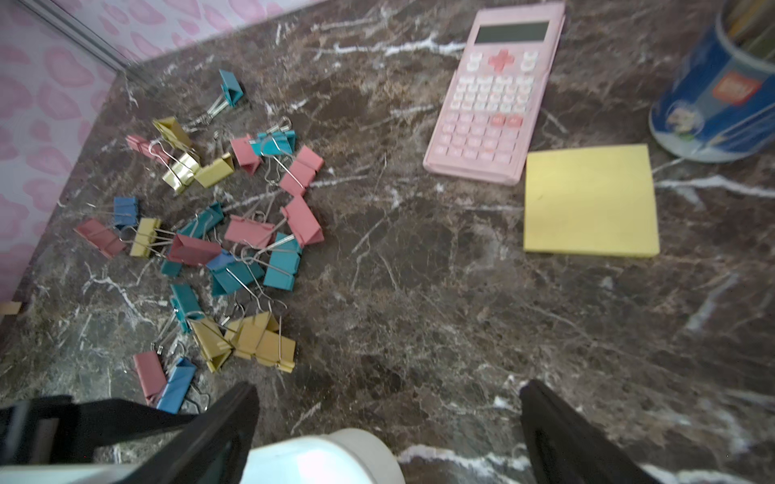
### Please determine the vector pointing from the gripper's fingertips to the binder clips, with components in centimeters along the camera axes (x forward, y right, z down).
[19.5, -14.5, -6.3]

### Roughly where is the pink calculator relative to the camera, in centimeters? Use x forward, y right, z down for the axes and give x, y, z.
[23.3, 9.6, -11.8]

